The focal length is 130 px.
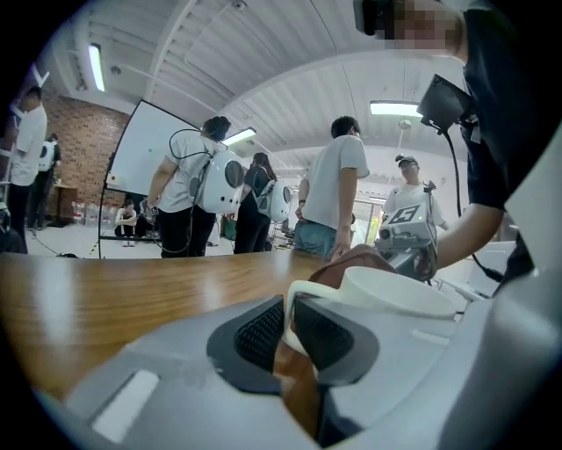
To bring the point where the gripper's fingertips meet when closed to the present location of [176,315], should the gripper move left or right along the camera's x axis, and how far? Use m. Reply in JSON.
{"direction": "left", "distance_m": 0.131}

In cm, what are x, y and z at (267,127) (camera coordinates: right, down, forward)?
(-34.1, -207.1, 236.1)

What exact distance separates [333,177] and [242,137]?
7.734ft

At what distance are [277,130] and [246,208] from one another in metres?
2.22

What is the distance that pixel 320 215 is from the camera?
71.1 cm

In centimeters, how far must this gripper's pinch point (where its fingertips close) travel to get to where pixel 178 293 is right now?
16.5

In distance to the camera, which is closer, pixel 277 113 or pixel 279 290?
pixel 279 290

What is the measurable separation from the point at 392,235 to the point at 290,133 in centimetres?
303.2

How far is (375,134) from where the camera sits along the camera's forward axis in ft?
5.86

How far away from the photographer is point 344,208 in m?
0.59

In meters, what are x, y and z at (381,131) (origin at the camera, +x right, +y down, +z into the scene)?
(1.681, -1.659, 1.673)

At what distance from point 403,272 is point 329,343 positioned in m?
0.13

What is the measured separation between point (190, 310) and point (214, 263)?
165 millimetres

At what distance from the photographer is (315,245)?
708 millimetres

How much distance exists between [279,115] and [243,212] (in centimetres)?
208.8

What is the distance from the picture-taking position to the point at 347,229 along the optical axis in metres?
0.57

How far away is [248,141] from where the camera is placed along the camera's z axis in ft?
8.87

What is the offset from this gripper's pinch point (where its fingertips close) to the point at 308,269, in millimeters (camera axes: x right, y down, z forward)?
(71, 80, 297)

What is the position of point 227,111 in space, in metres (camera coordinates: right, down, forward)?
(-1.038, -2.165, 1.884)

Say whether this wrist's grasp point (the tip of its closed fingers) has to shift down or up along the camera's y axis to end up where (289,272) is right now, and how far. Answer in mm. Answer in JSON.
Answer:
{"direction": "down", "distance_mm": 67}

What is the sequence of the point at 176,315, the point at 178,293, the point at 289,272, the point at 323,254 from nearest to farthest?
the point at 176,315 → the point at 178,293 → the point at 289,272 → the point at 323,254

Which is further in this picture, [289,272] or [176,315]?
[289,272]

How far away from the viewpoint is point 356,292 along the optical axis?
87 millimetres

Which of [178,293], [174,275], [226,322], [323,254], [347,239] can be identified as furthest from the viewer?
[323,254]

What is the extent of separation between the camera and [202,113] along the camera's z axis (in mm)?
1848

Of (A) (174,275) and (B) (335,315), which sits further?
(A) (174,275)

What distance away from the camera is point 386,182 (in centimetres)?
290.1
